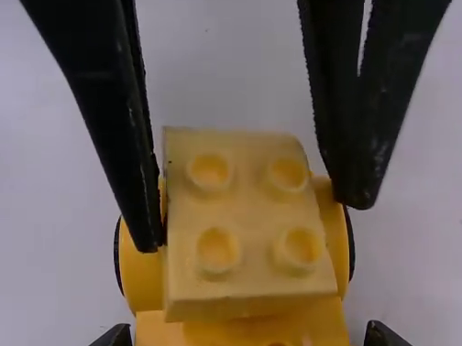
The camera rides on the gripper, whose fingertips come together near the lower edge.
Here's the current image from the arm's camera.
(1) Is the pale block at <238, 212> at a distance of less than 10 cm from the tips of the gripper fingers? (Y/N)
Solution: Y.
